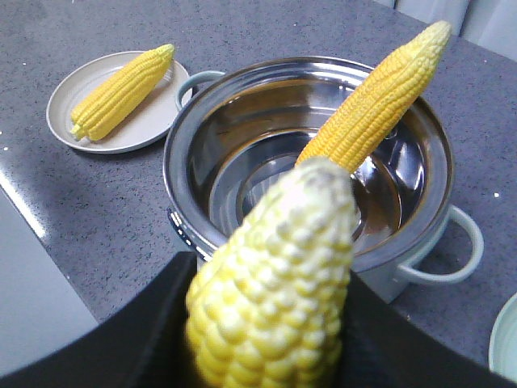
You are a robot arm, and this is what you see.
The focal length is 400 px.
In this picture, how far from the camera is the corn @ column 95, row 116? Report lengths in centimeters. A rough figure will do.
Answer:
51 centimeters
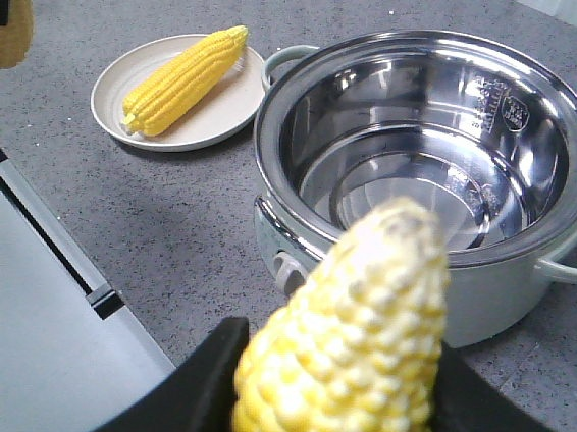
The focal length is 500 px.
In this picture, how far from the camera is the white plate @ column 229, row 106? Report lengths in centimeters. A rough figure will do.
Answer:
58 centimeters
